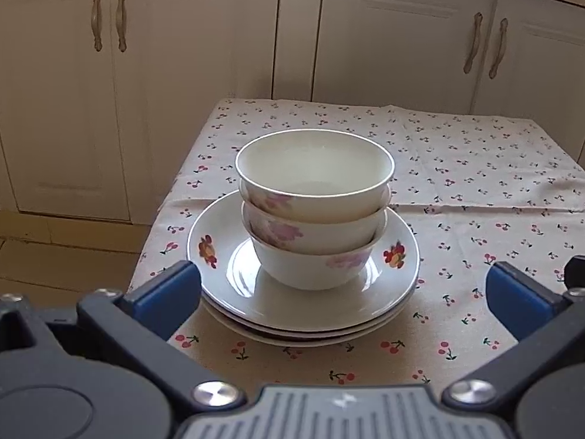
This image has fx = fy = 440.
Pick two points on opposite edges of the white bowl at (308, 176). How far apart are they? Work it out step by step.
Real size ≈ 10.5 cm
Opposite edges: (240, 176), (391, 176)
Apparent size = 391 - 240 = 151 px
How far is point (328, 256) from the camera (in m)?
0.285
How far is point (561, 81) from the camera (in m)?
0.993
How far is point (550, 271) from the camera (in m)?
0.389
